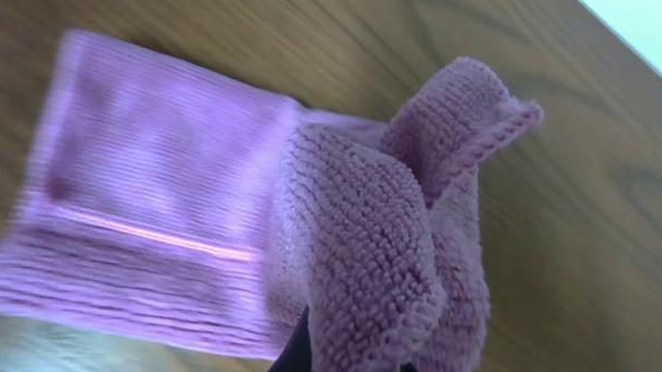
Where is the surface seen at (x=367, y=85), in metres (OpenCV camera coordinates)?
(0.021, -0.058, 0.203)

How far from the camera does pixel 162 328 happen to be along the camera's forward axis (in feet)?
0.49

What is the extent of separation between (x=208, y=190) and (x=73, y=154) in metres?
0.06

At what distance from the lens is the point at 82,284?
14.2 cm

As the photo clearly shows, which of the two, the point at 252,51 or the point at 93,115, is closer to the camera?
the point at 93,115

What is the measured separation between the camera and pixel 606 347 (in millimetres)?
225

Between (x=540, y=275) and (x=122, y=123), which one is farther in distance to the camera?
(x=540, y=275)

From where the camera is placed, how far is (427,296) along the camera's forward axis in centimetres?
6.3

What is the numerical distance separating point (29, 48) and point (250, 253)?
0.13 m

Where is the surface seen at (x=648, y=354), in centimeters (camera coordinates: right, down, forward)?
(21.0, 11.2, 23.4)

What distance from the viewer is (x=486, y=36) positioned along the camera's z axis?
235mm

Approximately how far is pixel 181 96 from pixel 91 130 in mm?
40

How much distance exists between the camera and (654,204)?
258mm

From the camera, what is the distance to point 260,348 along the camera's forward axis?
6.14 inches

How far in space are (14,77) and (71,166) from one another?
1.83 inches

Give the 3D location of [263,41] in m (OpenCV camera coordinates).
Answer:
(-0.036, -0.077, 0.189)

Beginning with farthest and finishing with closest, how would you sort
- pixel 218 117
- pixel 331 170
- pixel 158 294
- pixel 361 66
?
1. pixel 361 66
2. pixel 218 117
3. pixel 158 294
4. pixel 331 170

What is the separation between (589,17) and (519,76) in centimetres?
9.8

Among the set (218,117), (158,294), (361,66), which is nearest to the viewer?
(158,294)

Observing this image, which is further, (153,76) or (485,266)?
(485,266)

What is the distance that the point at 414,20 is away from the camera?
0.719ft

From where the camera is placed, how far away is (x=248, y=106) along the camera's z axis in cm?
17.8

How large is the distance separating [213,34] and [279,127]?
0.193 feet
